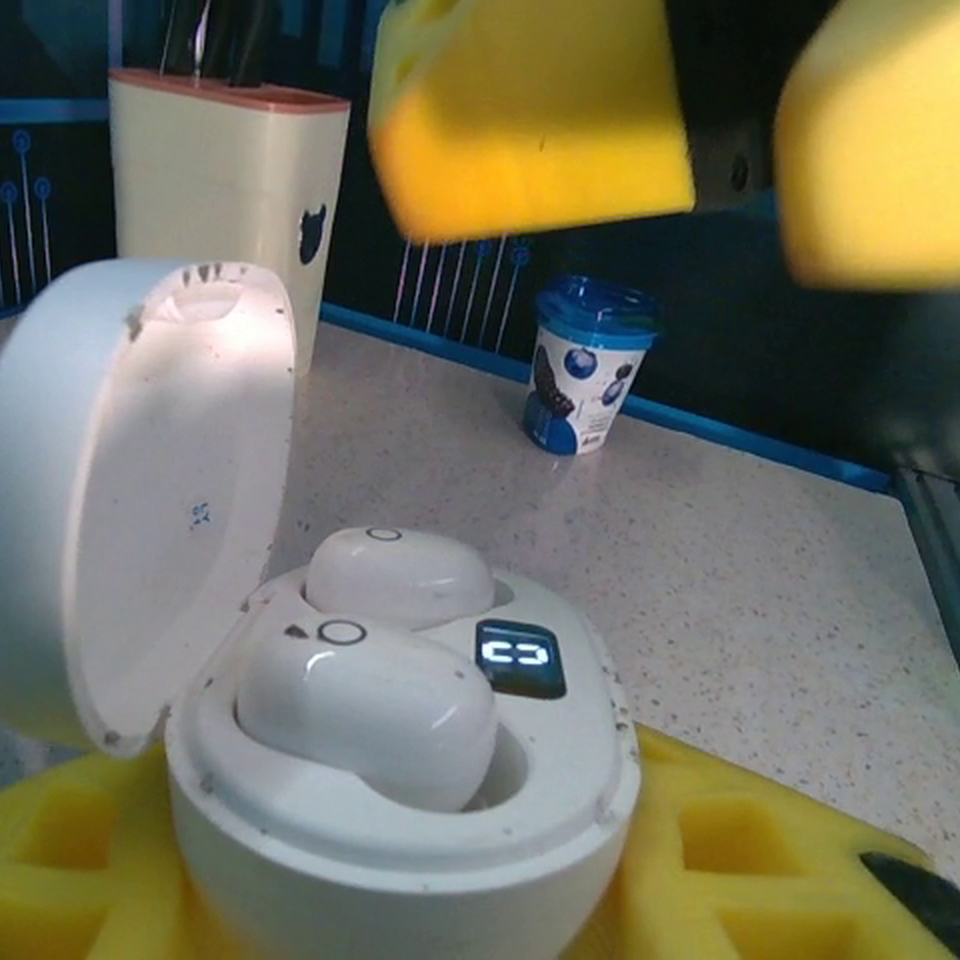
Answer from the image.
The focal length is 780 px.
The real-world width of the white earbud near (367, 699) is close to 12mm.
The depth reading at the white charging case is 58mm.
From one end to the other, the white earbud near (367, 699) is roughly 20mm.
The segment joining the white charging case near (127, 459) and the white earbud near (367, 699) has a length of 25mm.
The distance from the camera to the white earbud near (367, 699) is 57mm.
